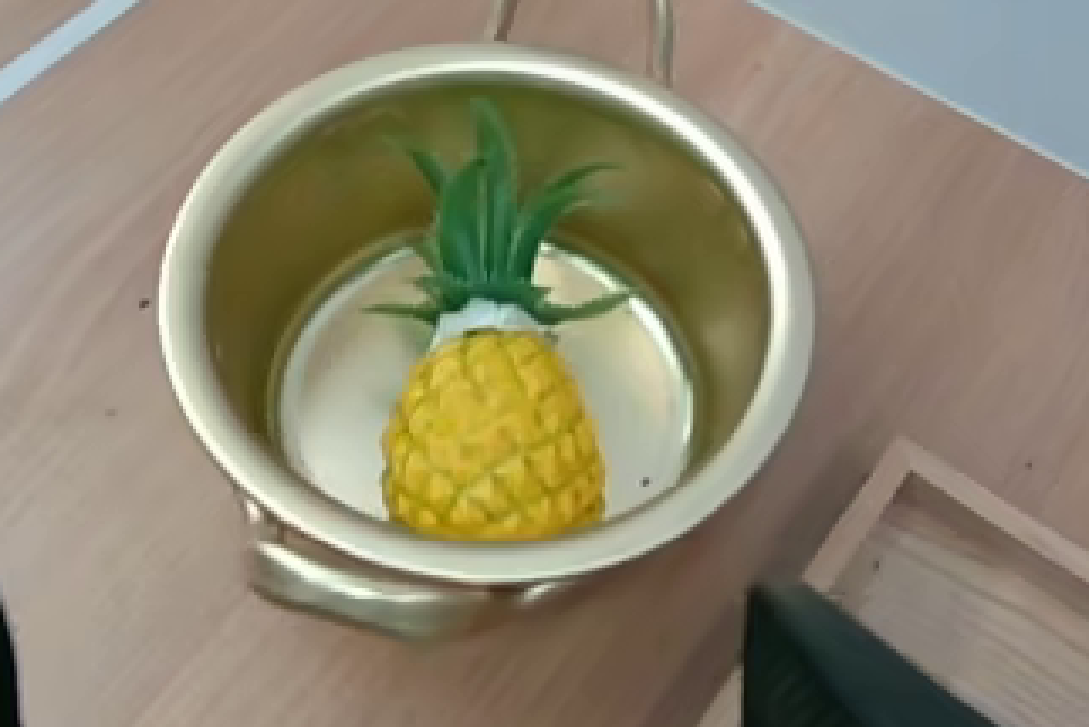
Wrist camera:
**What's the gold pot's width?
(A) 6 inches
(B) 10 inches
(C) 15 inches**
(A) 6 inches

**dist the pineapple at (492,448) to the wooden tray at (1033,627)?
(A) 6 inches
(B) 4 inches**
(A) 6 inches

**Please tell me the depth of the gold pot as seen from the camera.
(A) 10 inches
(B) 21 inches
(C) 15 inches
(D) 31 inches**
(C) 15 inches

